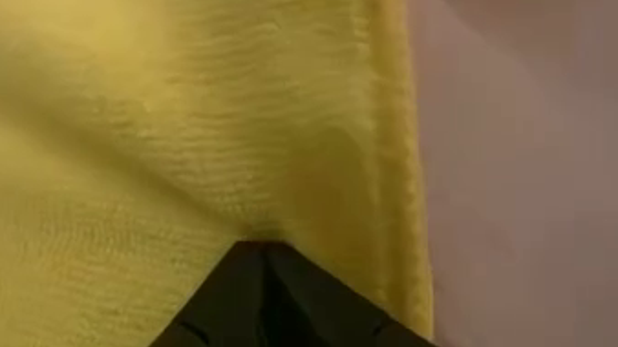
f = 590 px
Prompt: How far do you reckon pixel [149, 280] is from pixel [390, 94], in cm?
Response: 5.5 cm.

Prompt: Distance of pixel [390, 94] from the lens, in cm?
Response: 10.5 cm.

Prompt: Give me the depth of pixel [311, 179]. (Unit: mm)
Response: 106 mm.

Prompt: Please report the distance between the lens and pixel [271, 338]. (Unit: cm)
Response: 9.3 cm.

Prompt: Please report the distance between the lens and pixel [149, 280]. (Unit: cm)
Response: 10.8 cm.

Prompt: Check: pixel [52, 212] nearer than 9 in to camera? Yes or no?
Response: Yes.

